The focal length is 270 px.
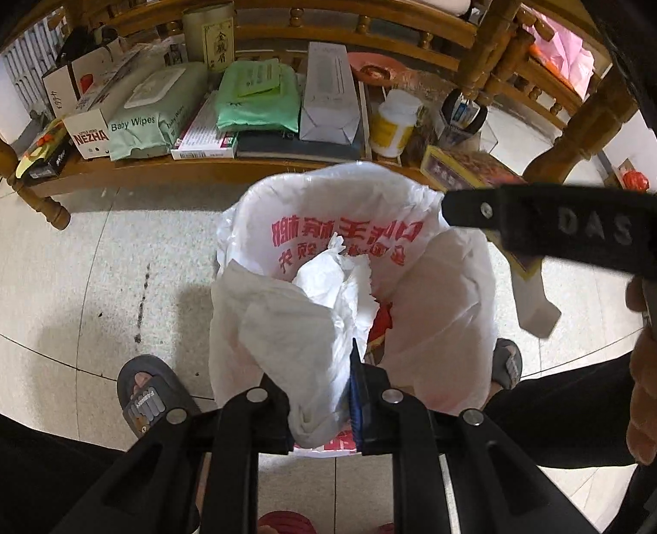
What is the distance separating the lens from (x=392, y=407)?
70 millimetres

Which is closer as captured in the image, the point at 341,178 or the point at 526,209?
the point at 526,209

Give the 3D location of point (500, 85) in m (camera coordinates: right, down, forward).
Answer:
(0.680, -0.729, 0.693)

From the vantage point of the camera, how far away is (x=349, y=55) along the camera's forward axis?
41.1 cm

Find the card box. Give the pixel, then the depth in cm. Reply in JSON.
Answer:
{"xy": [461, 166], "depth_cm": 11.4}

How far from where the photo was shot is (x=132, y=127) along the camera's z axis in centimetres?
22.7

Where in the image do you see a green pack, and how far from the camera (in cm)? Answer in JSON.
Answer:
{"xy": [254, 97], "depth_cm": 26.2}

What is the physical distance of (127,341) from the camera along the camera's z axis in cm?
34.6

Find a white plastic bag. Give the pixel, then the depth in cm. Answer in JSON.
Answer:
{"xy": [353, 214], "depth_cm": 27.1}

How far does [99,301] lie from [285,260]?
39.7 cm

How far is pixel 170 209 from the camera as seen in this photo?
44.8 cm

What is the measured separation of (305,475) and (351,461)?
77 mm

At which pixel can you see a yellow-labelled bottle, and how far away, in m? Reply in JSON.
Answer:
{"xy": [393, 123], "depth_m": 0.275}

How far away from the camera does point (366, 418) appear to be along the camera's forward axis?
7.0 centimetres

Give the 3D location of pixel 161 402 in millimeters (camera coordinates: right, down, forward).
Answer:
(-236, 189, 283)

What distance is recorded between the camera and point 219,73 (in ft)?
1.05

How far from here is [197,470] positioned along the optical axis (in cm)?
5.4

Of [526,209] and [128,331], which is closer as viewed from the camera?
[526,209]

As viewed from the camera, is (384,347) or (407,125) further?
(384,347)

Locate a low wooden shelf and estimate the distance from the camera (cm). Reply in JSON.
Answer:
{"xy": [155, 166], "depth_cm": 27.7}

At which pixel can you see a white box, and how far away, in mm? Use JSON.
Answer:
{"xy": [331, 97], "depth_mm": 265}

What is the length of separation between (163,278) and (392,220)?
384mm

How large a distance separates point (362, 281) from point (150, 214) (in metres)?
0.48
